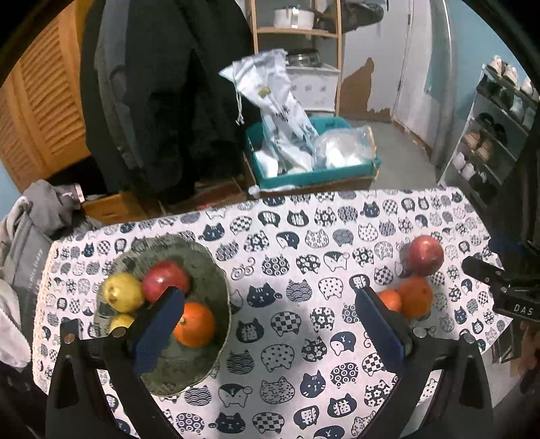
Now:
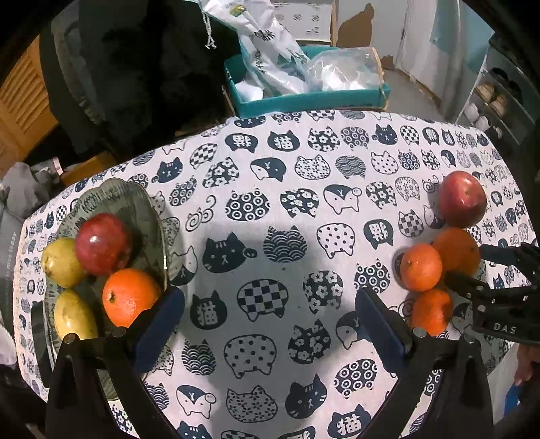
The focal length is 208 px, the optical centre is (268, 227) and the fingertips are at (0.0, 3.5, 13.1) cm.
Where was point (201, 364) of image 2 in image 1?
[243, 367]
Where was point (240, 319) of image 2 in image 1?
[272, 335]
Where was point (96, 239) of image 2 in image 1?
[164, 280]
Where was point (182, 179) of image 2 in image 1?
[225, 241]
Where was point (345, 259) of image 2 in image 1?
[336, 300]
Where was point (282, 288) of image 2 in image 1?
[297, 317]
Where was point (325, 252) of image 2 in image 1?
[323, 296]
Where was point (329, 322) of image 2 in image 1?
[326, 338]
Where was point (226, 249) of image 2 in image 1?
[262, 293]
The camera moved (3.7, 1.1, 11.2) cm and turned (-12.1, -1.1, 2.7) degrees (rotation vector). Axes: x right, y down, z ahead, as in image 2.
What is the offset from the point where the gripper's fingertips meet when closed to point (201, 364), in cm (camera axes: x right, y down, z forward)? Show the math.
Same point in image 1: (243, 367)
Lens distortion: too large to triangulate
Depth: about 14.4 cm
Right of the camera: about -5.8 cm
Down from the camera: about 11.8 cm
From the fingertips = (right, down, depth) - fingertips = (-5.8, 11.8, 14.4) - (0.0, 3.5, 13.1) = (-5.8, 8.3, 1.3) cm
Would closing now pinch that exact spot? no
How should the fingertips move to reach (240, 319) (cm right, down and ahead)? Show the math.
Same point in image 1: (272, 335)
Lens distortion: too large to triangulate
Depth: about 15.2 cm
Right of the camera: about -2.3 cm
Down from the camera: about 7.3 cm
From the fingertips = (right, down, depth) - fingertips = (-2.3, 7.3, 15.2) - (0.0, 3.5, 13.1) = (-2.3, 3.8, 2.1) cm
Would closing now pinch that exact spot? no
